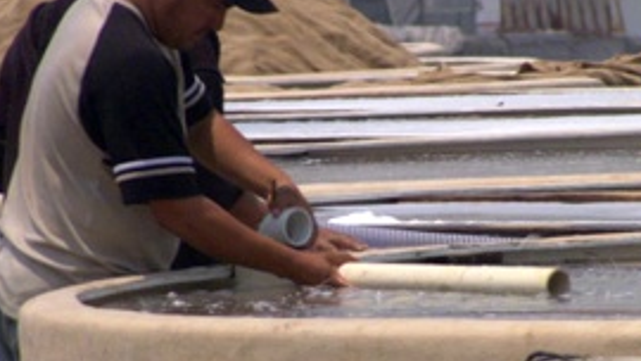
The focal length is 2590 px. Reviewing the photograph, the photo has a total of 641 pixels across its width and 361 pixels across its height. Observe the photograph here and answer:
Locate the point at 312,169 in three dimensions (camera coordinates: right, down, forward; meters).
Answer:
(-0.03, -0.04, 9.13)

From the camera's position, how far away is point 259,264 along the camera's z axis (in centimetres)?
546

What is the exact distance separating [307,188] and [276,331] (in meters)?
3.10

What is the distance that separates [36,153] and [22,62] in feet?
2.91

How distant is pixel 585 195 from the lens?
7464mm

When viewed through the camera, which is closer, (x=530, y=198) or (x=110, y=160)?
(x=110, y=160)

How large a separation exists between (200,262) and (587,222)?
1.26 meters

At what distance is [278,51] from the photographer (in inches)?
657

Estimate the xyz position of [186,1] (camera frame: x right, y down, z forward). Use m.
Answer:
(-0.28, -0.38, 5.49)

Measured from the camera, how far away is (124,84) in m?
5.38

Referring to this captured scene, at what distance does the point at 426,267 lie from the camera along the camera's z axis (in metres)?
5.46

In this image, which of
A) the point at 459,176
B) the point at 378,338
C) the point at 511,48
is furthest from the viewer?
the point at 511,48

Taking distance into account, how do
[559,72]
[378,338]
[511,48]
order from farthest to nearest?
[511,48] > [559,72] > [378,338]

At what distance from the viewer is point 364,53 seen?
17.4 m

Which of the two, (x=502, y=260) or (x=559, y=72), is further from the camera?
(x=559, y=72)

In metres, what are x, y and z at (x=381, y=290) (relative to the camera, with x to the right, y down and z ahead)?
(0.13, 0.23, 5.47)

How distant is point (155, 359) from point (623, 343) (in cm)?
88

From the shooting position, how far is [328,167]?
30.3 ft

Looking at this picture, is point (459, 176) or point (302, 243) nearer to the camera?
point (302, 243)

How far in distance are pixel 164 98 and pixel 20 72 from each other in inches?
45.9

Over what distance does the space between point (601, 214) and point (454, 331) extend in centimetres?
240

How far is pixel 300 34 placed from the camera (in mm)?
17061

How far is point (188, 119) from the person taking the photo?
235 inches
